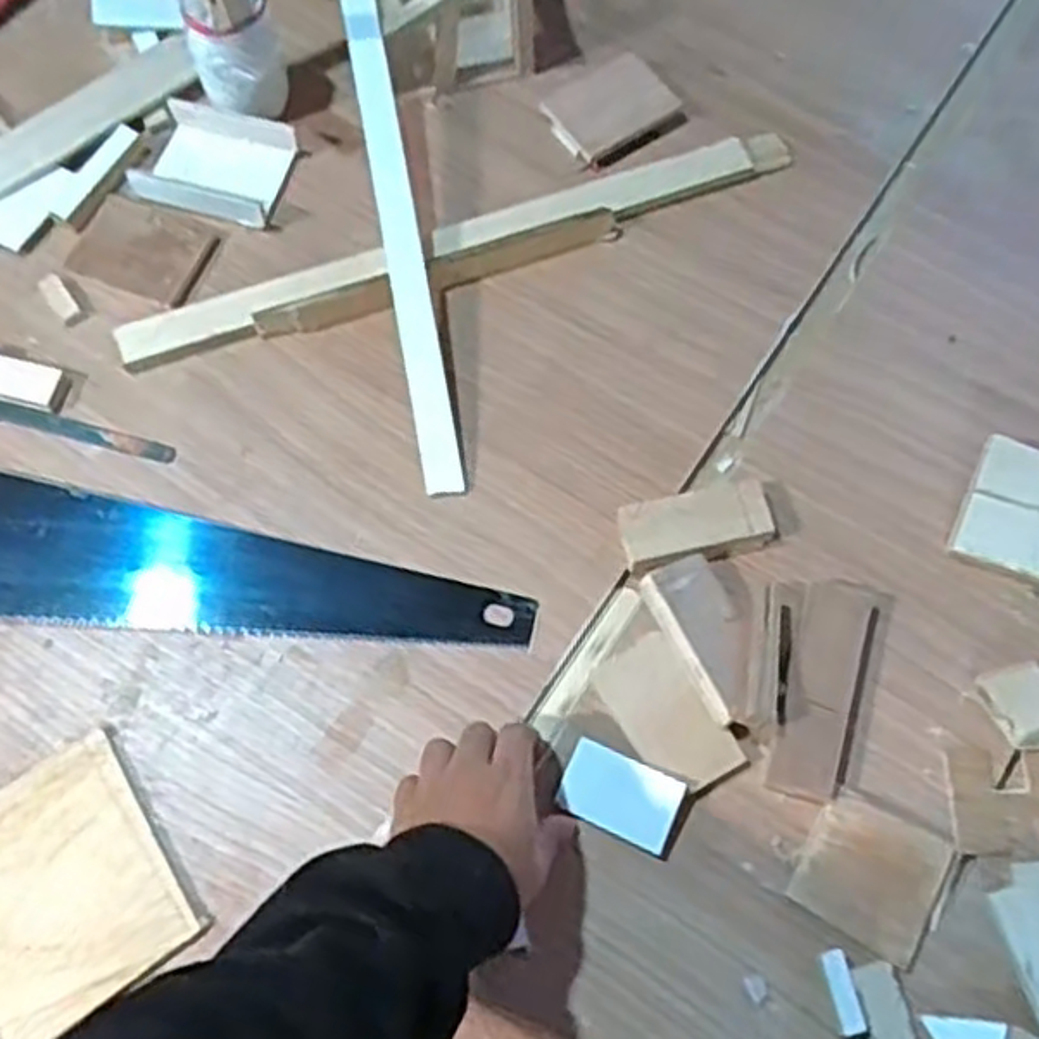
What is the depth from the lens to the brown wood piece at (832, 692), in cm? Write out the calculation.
Edge pixels: (843, 581), (794, 797)
Real span across the view ≈ 13.5 cm
Span in pixels = √((843 - 794)² + (797 - 581)²) = 221 px
Focal length ≈ 1050 px
Distance from the camera = focal length × real span / span in pixels = 1050 × 13.5 / 221 = 64.1 cm
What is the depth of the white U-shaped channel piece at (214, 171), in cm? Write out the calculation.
Edge pixels: (127, 172), (275, 212)
Real span across the view ≈ 11.4 cm
Span in pixels = √((275 - 127)² + (212 - 172)²) = 153 px
Distance from the camera = focal length × real span / span in pixels = 1050 × 11.4 / 153 = 78.2 cm
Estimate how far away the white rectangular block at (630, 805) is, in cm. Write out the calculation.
Edge pixels: (563, 770), (677, 823)
Real span across the view ≈ 7.4 cm
Span in pixels = √((677 - 563)² + (823 - 770)²) = 126 px
Distance from the camera = focal length × real span / span in pixels = 1050 × 7.4 / 126 = 61.7 cm
